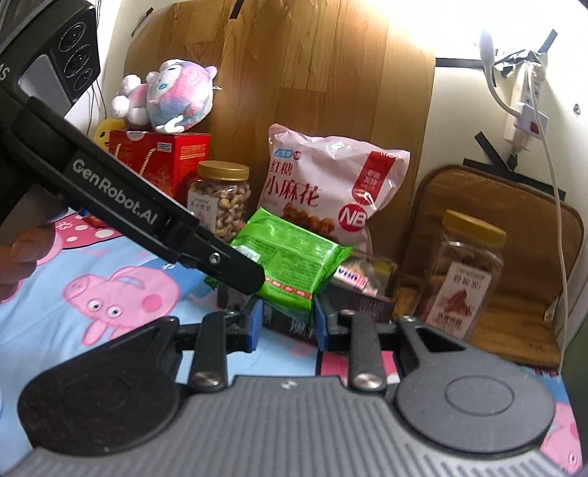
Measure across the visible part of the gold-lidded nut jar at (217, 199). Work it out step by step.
Real size: about 10.1 cm
Edges: (188, 193), (246, 206)
Size in the image = sqrt((246 - 188)^2 + (206 - 193)^2) = 59 px
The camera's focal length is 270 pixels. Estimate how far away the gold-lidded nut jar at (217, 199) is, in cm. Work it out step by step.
Depth = focal length * real size / size in the image = 270 * 10.1 / 59 = 46.2 cm
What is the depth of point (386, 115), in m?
0.401
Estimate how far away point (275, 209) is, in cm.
44.4
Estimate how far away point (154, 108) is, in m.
0.417
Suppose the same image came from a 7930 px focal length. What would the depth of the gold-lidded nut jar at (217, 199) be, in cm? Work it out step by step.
Depth = focal length * real size / size in the image = 7930 * 10.1 / 59 = 1357.5 cm
